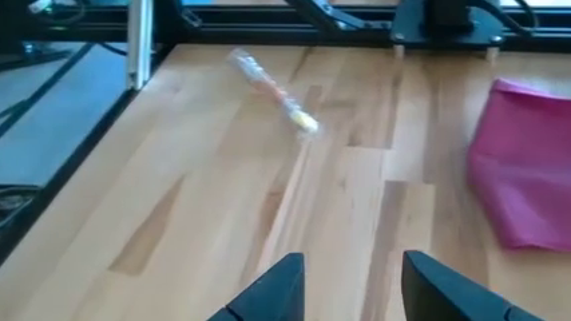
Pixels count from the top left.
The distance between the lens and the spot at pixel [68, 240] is 39 cm.
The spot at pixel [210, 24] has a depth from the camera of 61 cm.
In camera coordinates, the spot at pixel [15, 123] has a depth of 205 cm.
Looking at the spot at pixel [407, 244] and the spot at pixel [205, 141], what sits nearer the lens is the spot at pixel [407, 244].
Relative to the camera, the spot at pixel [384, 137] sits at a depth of 43 cm.
